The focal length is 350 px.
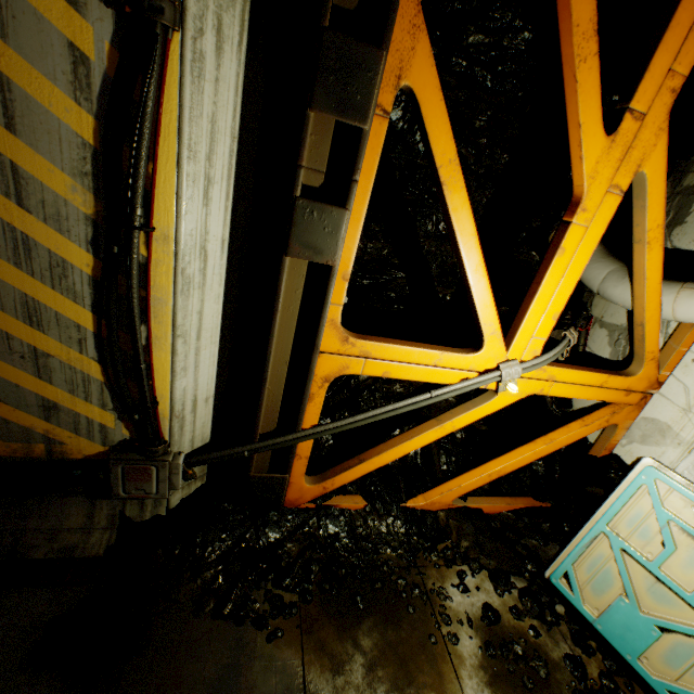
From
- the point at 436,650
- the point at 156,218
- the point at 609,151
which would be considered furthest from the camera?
the point at 436,650

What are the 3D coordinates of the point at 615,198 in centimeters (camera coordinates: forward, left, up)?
(325, -252, 139)

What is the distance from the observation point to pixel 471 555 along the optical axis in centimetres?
453

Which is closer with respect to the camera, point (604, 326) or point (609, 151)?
point (609, 151)

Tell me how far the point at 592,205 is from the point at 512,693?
4.74 m

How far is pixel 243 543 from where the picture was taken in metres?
3.92

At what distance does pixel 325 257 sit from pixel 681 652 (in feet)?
17.0

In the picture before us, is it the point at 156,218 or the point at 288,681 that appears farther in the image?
the point at 288,681

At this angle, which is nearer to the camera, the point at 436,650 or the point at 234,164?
the point at 234,164

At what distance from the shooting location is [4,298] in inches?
105

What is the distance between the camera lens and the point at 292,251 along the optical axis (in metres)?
2.86

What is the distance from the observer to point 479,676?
3430mm

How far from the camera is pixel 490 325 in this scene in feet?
12.0

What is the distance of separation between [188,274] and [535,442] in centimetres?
483

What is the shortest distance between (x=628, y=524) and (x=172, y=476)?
503 centimetres

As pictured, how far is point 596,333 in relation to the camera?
559 centimetres

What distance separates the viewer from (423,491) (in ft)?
16.5

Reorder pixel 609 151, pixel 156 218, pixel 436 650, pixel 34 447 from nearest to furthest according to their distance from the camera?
pixel 156 218, pixel 609 151, pixel 34 447, pixel 436 650

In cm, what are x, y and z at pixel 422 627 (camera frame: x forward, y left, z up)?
(370, -80, -299)

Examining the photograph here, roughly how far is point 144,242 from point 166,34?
1.31m

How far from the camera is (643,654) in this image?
11.9 ft

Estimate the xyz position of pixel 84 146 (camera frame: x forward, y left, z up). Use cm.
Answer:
(233, 176, 134)

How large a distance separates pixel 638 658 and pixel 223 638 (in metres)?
4.25
